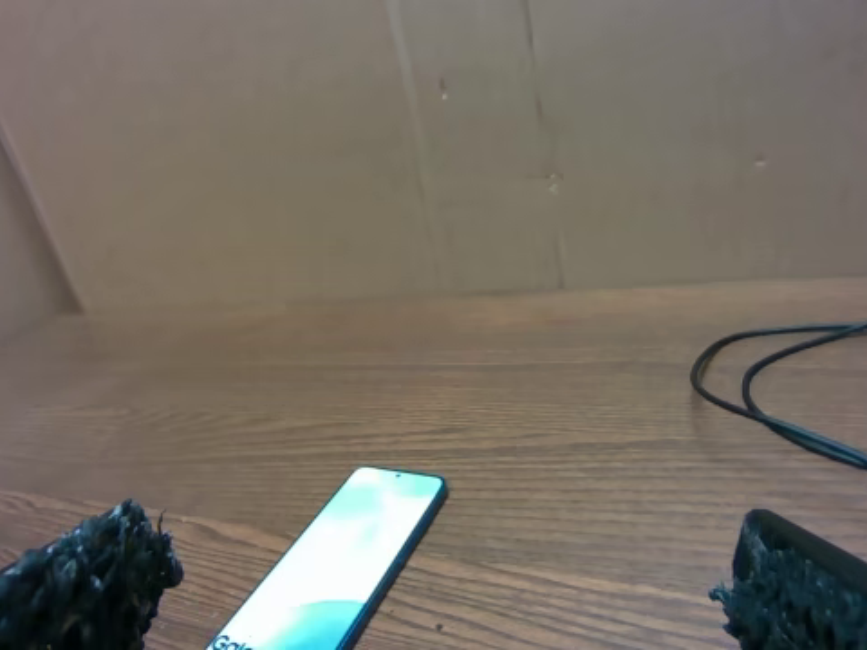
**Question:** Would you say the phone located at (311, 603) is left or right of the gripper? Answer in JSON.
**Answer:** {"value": "left"}

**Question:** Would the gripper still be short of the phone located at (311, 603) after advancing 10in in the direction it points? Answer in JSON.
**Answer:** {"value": false}

